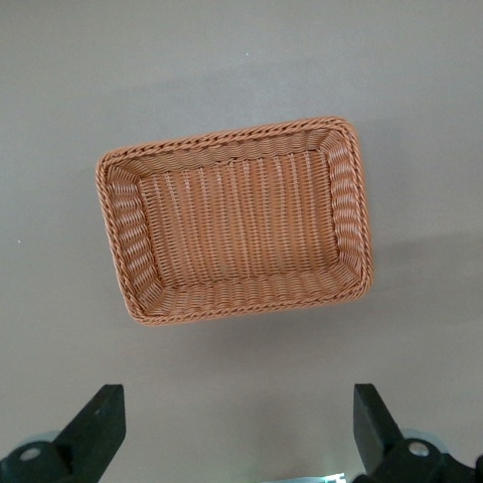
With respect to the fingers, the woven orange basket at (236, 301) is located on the left.
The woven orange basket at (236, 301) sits 0.56 m from the camera.
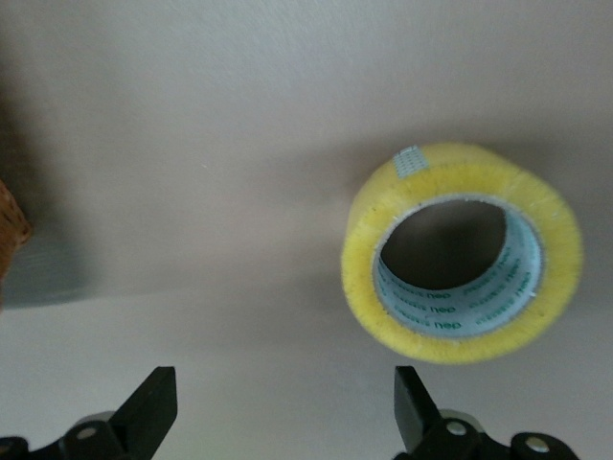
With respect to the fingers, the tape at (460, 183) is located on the right.
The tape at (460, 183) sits 0.16 m from the camera.
